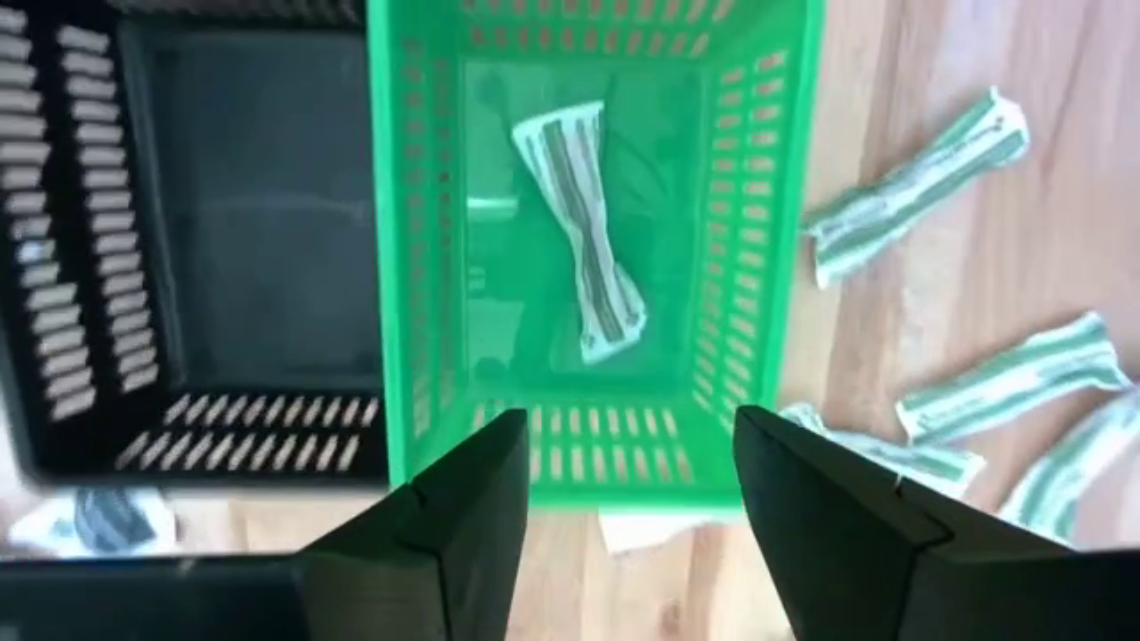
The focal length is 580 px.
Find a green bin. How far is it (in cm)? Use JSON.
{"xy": [695, 68], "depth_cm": 19.2}
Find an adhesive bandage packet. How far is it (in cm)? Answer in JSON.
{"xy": [877, 212], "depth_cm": 20.4}
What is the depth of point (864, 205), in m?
0.203
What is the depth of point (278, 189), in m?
0.198
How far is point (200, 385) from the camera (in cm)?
21.2
